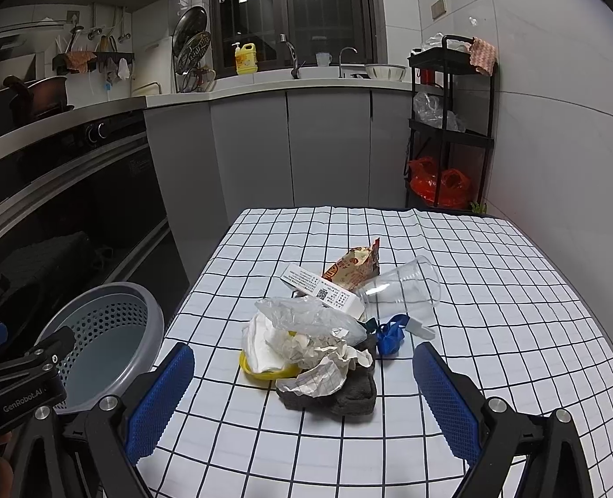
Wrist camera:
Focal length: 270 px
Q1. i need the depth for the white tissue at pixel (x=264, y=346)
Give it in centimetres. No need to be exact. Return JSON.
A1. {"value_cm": 26}

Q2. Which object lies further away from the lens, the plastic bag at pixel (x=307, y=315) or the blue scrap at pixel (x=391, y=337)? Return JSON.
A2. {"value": "blue scrap"}

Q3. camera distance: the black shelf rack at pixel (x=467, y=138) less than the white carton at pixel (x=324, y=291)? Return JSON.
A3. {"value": false}

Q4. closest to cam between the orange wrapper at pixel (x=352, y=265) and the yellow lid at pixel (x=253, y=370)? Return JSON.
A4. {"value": "yellow lid"}

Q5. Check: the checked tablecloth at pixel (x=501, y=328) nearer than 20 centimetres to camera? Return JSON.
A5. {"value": false}

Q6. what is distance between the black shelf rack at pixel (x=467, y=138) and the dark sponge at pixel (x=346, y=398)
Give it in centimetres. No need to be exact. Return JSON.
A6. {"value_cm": 86}

